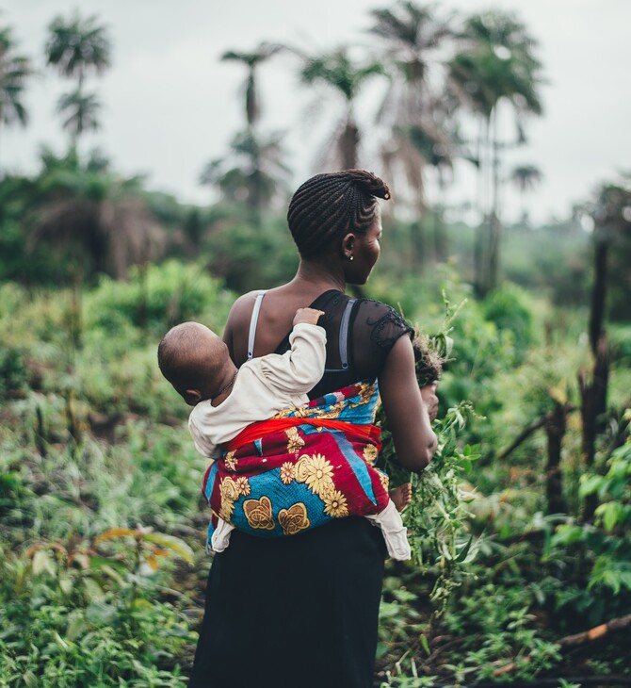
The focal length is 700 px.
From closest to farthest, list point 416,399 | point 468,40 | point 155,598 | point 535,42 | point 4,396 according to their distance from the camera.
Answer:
point 416,399 < point 155,598 < point 4,396 < point 468,40 < point 535,42

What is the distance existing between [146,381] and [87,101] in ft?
99.0

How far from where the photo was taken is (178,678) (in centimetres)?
266

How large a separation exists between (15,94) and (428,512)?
31.0 m

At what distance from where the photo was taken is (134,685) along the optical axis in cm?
257

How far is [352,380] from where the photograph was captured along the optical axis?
5.45 feet

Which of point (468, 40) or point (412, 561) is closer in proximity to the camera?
point (412, 561)

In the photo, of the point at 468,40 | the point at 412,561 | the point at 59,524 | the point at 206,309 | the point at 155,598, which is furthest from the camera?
the point at 468,40

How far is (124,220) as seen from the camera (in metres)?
15.6

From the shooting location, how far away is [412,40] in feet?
57.8

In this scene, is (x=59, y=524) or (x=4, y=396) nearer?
(x=59, y=524)

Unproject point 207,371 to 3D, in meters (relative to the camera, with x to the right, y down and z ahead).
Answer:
(-0.26, 0.07, 1.67)

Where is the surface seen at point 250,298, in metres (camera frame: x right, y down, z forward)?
(-0.18, -0.12, 1.88)

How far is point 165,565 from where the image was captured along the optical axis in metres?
3.62

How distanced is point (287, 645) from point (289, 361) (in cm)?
71

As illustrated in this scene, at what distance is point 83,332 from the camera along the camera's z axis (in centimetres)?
827

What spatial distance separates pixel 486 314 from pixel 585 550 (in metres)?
8.57

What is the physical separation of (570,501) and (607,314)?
491 inches

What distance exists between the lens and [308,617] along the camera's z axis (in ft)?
5.60

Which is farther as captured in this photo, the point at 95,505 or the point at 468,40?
the point at 468,40

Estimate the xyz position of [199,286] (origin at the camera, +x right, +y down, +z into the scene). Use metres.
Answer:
(-1.75, -0.86, 10.47)

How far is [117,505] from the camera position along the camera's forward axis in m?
4.17

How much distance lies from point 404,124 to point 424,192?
2.65m
